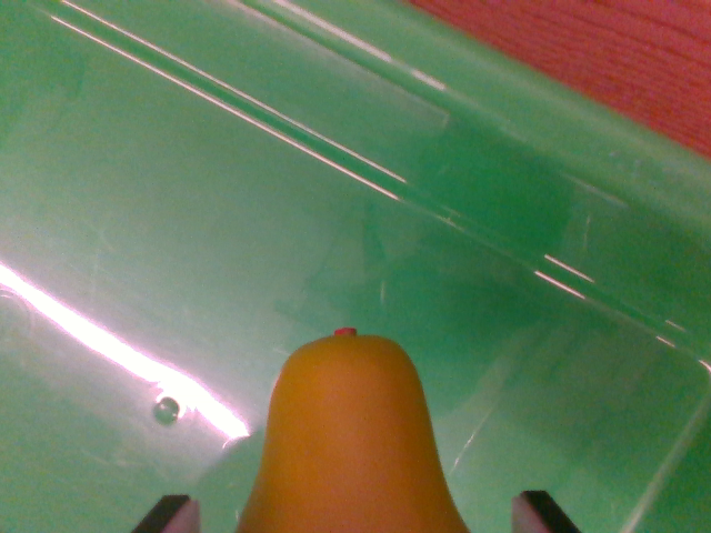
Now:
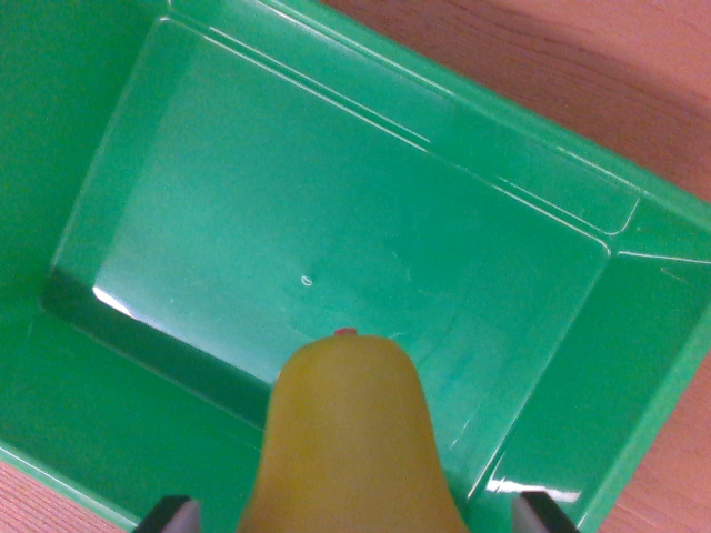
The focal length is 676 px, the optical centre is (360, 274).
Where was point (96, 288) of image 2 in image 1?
out of view
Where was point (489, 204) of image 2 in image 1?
[490, 285]
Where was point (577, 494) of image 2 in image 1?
out of view
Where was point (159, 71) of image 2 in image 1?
out of view
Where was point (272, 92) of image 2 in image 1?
[98, 77]
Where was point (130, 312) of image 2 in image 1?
out of view
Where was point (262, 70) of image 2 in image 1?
[79, 37]
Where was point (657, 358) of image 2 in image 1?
out of view
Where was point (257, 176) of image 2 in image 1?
[75, 226]
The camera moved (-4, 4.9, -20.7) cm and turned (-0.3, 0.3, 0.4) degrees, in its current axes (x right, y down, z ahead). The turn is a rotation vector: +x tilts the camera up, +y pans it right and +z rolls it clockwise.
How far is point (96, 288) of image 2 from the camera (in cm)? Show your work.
Same point in image 1: out of view, so can't triangulate
Estimated depth ≈ 49.5 cm
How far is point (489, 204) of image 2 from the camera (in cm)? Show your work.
Same point in image 1: (490, 285)
Lens distortion: small
Without the rotation = (490, 285) rotated by (0.3, -0.3, -0.4) degrees = (486, 281)
Shift in y = 281 - 204 = 77 px
Pixels from centre = 281 - 274 = 7 px
Depth = (focal length · move down - pixels from centre · move ahead) / shift = (676 · 4.9 - 7 · (-20.7)) / 77 = (3312.4 - (-144.9)) / 77 = 3457.3 / 77 = 44.9 cm
